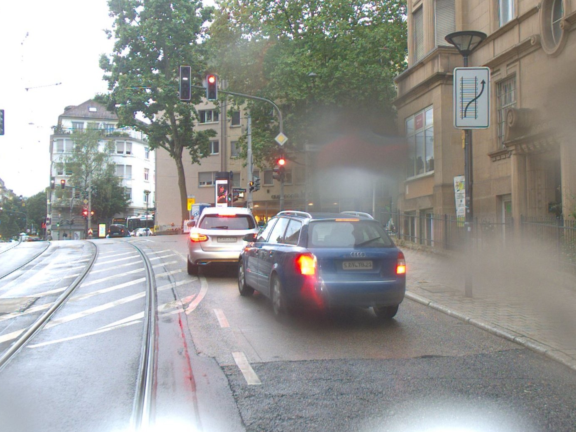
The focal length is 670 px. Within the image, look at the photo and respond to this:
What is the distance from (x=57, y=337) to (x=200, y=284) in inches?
231

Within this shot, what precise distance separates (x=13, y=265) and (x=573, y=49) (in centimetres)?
1546

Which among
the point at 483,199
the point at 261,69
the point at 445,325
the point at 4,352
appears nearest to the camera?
the point at 4,352

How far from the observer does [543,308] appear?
10.0 m

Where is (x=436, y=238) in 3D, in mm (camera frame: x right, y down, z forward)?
(4756, 692, 21416)

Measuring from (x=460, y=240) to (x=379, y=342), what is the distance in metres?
12.8

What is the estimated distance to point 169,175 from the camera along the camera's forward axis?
2710 inches

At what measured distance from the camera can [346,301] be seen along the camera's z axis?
8.46 meters

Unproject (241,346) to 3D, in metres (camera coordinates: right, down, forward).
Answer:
(-0.53, 1.41, 7.61)

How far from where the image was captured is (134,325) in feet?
28.1

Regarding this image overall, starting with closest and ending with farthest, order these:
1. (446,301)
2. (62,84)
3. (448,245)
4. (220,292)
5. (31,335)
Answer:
(31,335) < (446,301) < (220,292) < (448,245) < (62,84)

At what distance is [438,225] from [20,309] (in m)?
14.1

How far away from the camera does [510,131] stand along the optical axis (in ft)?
57.4

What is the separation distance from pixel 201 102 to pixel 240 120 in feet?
35.5

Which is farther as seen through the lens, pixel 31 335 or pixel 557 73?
pixel 557 73

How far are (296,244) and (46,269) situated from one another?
10.3 m

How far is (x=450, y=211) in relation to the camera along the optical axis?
20.7m

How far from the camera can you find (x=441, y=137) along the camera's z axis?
21.1 meters

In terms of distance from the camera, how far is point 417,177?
76.0 ft

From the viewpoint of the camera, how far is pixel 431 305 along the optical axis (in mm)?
10822

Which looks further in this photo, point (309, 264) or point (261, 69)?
point (261, 69)

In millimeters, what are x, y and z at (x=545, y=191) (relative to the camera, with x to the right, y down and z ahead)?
(6626, -604, 17203)

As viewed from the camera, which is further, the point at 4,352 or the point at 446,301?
the point at 446,301
